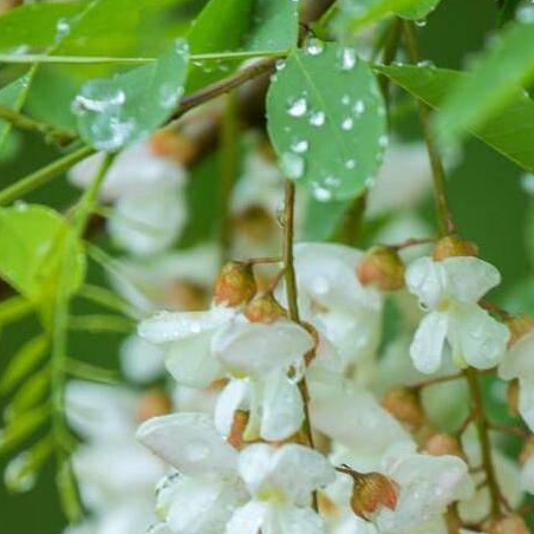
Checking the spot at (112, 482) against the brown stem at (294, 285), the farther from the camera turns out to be the spot at (112, 482).
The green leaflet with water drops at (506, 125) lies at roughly thirty-nine centimetres from the camera.
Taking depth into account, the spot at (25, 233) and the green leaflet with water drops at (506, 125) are ten centimetres apart.
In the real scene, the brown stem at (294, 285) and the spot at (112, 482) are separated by nineteen centimetres, point to point.
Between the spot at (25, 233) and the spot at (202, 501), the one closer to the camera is the spot at (202, 501).
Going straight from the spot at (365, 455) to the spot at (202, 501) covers five centimetres.
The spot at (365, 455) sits forty-two centimetres from the camera.
